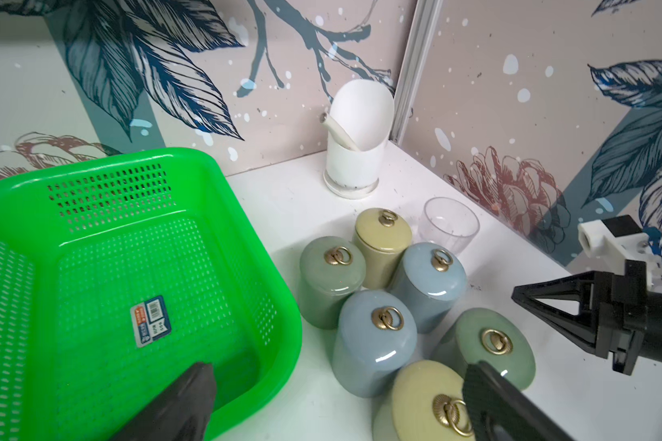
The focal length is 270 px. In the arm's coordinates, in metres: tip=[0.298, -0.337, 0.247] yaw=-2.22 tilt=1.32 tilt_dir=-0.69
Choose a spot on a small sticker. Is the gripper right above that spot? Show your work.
Small sticker: pixel (150, 321)
Going straight down, the gripper lands: below the picture
Error right in the picture: about -0.197 m
Error up in the picture: about 0.130 m
Picture right, in the arm's axes = (cos(yaw), sin(yaw)) = (cos(-2.22), sin(-2.22)) = (-0.605, -0.797)
Picture up, in the arm's axes = (-sin(yaw), cos(yaw)) = (0.797, -0.605)
Move = error right * picture right + error up * picture up = -0.197 * (-0.605, -0.797) + 0.130 * (0.797, -0.605) = (0.223, 0.078) m
Goal = tip + move = (0.298, -0.337) + (0.223, 0.078) = (0.521, -0.259) m
Distance to move = sqrt(0.223^2 + 0.078^2) = 0.236 m
Lined up (within 0.02 m)? 0.236 >= 0.02, so no
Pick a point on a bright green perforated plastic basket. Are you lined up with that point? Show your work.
Bright green perforated plastic basket: pixel (126, 254)
Going straight down, the gripper lands: below the picture
Error right in the picture: about -0.273 m
Error up in the picture: about 0.219 m
Picture right, in the arm's axes = (cos(yaw), sin(yaw)) = (cos(-2.22), sin(-2.22)) = (-0.605, -0.797)
Picture up, in the arm's axes = (-sin(yaw), cos(yaw)) = (0.797, -0.605)
Move = error right * picture right + error up * picture up = -0.273 * (-0.605, -0.797) + 0.219 * (0.797, -0.605) = (0.340, 0.085) m
Goal = tip + move = (0.298, -0.337) + (0.340, 0.085) = (0.638, -0.252) m
Distance to move = sqrt(0.340^2 + 0.085^2) = 0.350 m
Lined up (within 0.02 m)? 0.350 >= 0.02, so no
